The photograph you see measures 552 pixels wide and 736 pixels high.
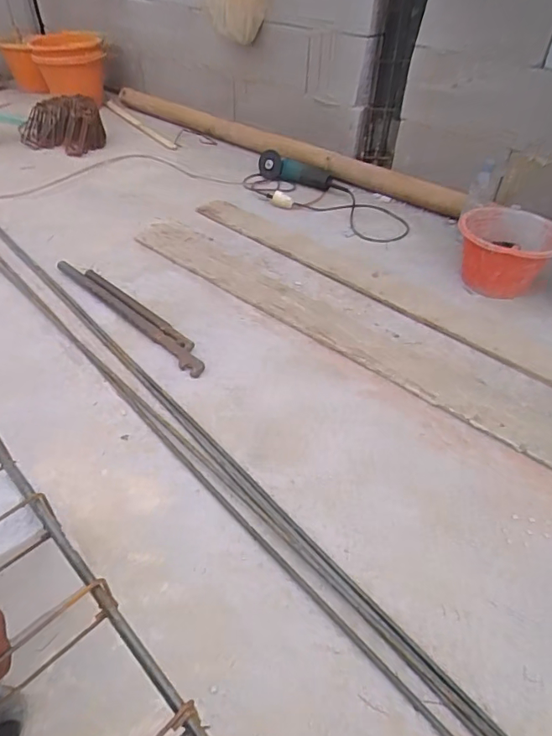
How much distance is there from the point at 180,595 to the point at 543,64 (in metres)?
1.528

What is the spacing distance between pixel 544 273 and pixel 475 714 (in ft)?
3.687

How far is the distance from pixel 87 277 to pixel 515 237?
1179 millimetres

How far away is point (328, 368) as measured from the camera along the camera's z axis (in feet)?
3.447

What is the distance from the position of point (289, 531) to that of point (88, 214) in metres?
1.464

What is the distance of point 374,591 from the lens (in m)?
0.697

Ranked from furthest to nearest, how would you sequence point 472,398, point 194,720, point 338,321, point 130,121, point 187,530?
point 130,121 > point 338,321 > point 472,398 > point 187,530 > point 194,720

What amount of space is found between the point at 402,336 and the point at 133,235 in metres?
0.997

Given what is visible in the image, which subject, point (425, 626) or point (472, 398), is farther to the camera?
point (472, 398)

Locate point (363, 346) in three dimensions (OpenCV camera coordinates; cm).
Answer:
(19.9, -4.9, 108.1)

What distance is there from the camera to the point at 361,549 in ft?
2.418

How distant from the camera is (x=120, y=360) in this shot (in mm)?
1060

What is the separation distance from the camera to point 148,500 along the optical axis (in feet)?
2.573

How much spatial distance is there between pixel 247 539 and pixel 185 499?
12.7 cm

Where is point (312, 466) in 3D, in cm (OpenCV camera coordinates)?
(6.4, 17.4, 83.9)

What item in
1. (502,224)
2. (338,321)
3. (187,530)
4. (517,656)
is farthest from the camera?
(502,224)

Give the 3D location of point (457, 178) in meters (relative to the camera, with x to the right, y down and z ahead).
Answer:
(0.591, -0.619, 1.552)

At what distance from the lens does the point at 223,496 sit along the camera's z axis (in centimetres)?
79.5

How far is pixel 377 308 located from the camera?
1.216 meters

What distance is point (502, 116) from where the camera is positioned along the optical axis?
1385 millimetres

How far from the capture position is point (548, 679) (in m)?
0.609

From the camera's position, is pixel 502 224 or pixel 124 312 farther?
pixel 502 224

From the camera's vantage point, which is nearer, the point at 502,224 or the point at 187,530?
the point at 187,530
